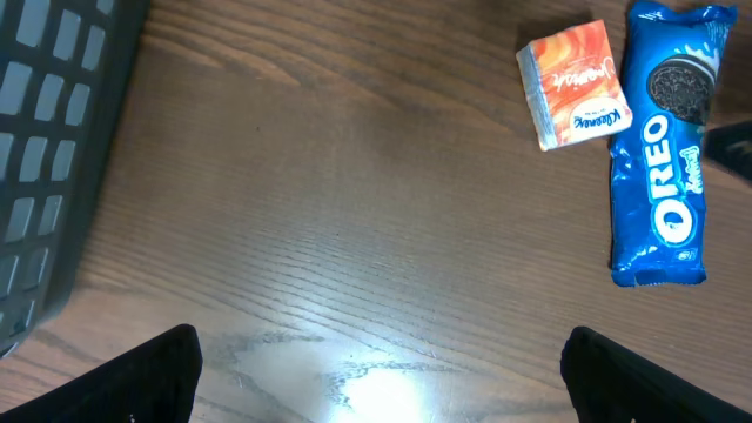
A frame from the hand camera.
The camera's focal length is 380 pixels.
The remaining forward travel before the fingers are even with the blue packet near (677, 40) is 19.8 cm.
Measured sideways from the fingers, the position of the blue packet near (677, 40) is 19.3 cm to the right.
